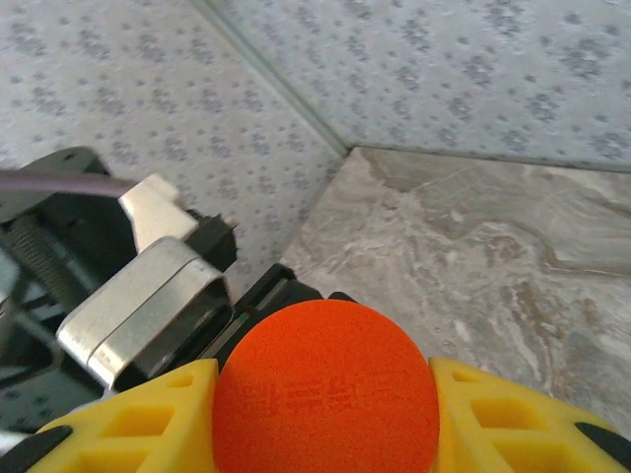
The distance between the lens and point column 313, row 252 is 76 cm.
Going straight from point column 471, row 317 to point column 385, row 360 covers 44 cm.
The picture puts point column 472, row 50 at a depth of 44 cm.
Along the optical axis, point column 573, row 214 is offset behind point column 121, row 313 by 36 cm.
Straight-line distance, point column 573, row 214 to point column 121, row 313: 52 cm.
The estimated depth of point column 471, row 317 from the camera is 48 cm.
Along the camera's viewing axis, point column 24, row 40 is 57 cm out.
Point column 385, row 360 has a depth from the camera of 8 cm.
